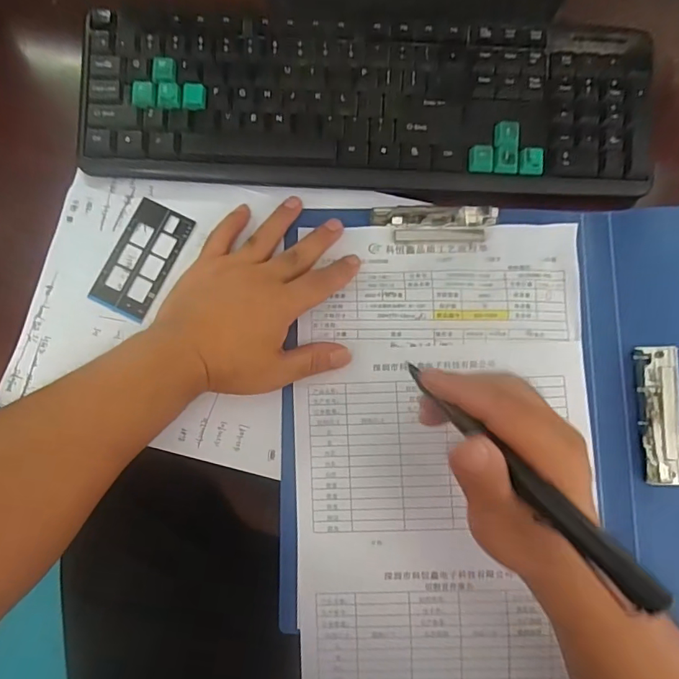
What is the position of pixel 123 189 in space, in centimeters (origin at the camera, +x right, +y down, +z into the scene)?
(-16.8, -11.4, 36.9)

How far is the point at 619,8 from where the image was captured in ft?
1.51

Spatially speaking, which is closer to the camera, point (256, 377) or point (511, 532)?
point (511, 532)

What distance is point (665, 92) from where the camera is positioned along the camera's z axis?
0.45 m

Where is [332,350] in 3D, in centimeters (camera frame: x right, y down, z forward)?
(-0.7, 1.0, 34.2)

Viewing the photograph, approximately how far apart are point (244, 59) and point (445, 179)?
17.6 cm

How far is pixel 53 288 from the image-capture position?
344mm

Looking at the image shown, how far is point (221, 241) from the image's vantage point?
0.35m

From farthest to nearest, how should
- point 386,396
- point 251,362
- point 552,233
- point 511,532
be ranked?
point 552,233, point 386,396, point 251,362, point 511,532

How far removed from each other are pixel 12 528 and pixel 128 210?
25.6cm

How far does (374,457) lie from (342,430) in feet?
0.10

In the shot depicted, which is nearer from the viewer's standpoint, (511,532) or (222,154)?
(511,532)

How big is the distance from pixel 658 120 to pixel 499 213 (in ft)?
0.51

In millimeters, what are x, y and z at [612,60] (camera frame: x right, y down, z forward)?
(201, -205, 422)

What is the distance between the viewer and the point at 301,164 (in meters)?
0.38

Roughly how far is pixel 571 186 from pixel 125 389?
35.9 cm

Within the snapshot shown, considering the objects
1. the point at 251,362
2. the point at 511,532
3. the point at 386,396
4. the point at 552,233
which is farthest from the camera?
the point at 552,233

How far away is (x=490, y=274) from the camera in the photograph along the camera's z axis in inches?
15.25

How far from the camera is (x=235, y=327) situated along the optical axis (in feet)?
1.02

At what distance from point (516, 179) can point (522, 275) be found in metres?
0.07

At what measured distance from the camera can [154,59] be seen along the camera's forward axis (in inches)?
14.77

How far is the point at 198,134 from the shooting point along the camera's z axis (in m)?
0.37
